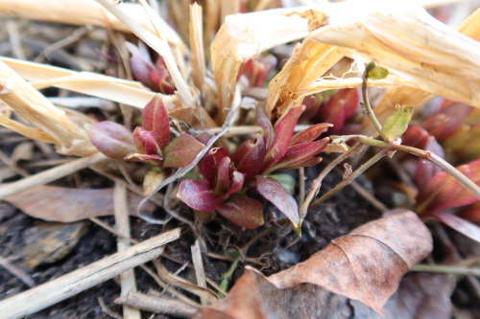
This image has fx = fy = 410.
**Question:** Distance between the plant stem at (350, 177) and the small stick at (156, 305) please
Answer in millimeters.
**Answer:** about 82 mm

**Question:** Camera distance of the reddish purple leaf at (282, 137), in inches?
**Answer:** about 6 in

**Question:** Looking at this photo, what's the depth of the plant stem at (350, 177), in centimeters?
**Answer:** about 14 cm

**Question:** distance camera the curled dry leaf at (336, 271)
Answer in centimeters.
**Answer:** about 14 cm

